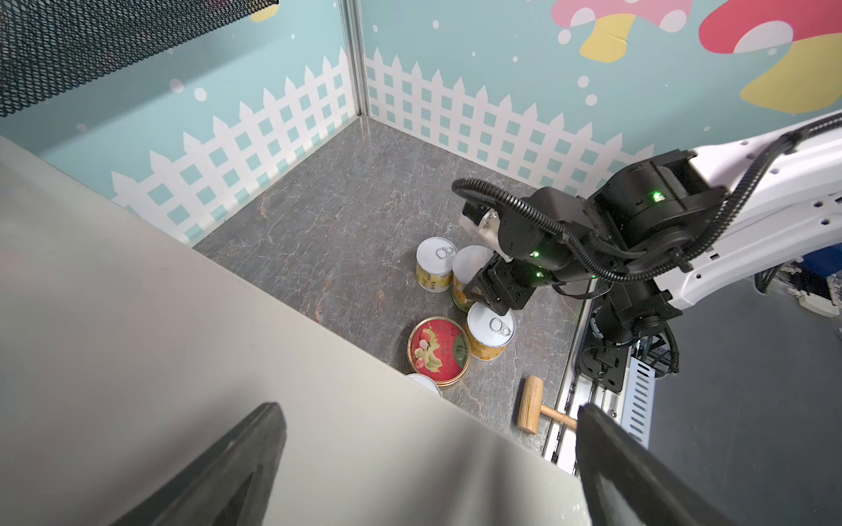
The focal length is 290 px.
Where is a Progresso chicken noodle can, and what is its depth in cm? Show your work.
Pixel: (437, 250)
Endpoints: (430, 291), (438, 237)
Size in the image = √((438 - 430)² + (291 - 237)²) = 55 px
Physical size ≈ 9.3 cm
Depth = focal length · physical size / size in the image = 290 · 9.3 / 55 = 49.0 cm
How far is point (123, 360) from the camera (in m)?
0.127
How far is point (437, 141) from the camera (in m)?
0.847
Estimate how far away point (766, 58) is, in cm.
43.1
